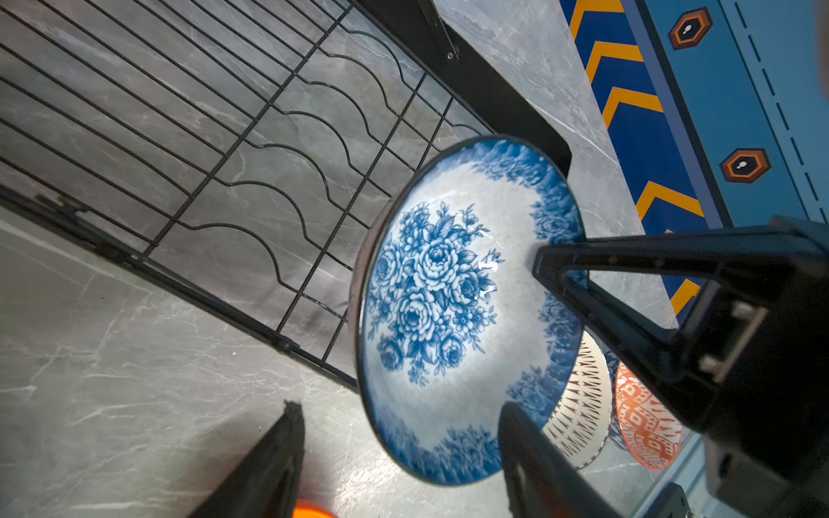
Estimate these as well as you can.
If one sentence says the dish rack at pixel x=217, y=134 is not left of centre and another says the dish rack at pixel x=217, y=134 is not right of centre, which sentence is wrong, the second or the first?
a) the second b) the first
b

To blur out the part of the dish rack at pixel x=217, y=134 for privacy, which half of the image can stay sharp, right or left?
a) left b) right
b

